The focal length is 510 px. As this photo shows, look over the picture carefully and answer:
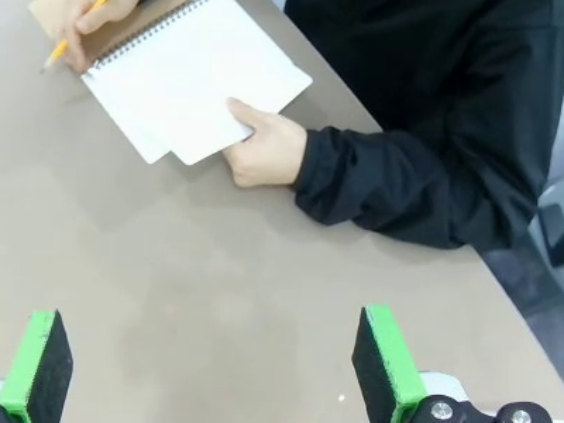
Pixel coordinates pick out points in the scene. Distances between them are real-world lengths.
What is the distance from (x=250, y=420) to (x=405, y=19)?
1.442ft

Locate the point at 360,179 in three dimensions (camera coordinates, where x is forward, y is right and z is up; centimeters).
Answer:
(49.1, 7.5, 3.0)

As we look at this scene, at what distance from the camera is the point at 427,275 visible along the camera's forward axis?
0.548m

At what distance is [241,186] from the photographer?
0.544m

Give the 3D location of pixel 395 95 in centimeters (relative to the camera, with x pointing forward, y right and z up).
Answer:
(59.5, 13.6, 13.8)

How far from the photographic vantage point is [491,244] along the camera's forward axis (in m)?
0.531

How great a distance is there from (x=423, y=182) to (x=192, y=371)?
0.297 metres

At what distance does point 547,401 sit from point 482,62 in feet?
1.294

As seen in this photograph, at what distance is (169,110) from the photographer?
1.821ft

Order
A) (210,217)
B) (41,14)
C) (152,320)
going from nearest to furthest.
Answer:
(152,320) < (210,217) < (41,14)

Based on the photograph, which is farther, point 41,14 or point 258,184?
point 41,14

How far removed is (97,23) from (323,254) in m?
0.348

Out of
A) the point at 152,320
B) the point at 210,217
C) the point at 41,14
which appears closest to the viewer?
the point at 152,320

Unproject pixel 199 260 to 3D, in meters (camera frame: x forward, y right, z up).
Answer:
(0.518, -0.084, -0.050)

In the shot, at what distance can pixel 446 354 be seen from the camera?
52.8 cm

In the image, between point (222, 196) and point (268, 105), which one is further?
point (268, 105)

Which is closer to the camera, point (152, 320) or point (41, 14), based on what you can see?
point (152, 320)

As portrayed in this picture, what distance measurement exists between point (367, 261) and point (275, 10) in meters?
0.326

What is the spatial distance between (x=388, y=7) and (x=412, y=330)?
34.9 cm

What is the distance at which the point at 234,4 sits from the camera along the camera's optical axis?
0.601 metres

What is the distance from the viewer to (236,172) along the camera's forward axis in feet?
1.673

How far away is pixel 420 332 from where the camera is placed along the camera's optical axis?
531 mm

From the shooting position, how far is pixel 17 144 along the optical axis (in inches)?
20.51
